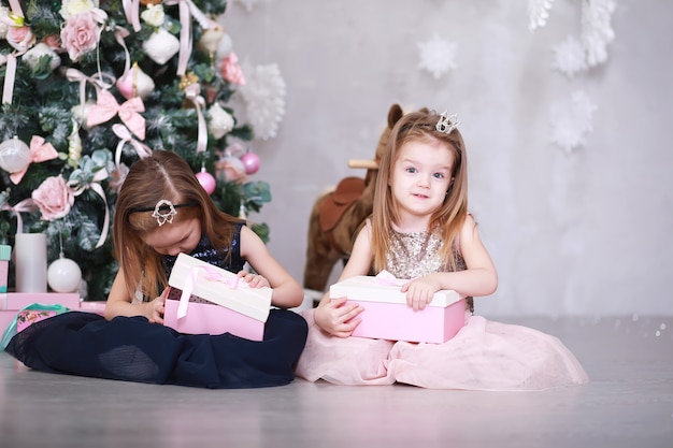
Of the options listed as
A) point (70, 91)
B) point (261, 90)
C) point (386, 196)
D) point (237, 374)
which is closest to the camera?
point (237, 374)

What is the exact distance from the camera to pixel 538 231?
15.3 ft

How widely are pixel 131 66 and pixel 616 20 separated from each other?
2594 mm

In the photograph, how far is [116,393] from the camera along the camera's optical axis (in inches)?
83.1

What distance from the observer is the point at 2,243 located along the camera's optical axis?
3.15m

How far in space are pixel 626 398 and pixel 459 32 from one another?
2791 millimetres

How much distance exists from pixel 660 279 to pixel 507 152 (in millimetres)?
1031

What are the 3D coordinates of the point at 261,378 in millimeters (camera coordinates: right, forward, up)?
(-186, 2279, -386)

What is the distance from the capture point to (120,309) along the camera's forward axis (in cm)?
254

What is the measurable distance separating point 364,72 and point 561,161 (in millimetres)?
1097

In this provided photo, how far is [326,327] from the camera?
2.46 meters

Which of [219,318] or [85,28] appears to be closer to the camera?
[219,318]

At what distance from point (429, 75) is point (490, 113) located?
1.20 ft

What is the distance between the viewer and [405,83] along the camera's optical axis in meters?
4.60

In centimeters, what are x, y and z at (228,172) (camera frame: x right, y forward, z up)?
(-41, 346, 20)

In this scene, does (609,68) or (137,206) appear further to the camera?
(609,68)

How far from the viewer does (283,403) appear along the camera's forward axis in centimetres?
205

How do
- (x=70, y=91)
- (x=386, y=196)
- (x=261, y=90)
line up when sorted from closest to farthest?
(x=386, y=196) → (x=70, y=91) → (x=261, y=90)

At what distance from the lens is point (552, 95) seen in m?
4.62

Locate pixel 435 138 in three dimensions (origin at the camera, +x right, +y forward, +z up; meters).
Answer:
(0.29, 2.63, 0.25)

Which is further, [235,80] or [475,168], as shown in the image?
[475,168]

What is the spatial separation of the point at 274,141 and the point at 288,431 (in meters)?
2.96

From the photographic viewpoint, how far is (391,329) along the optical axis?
7.95ft
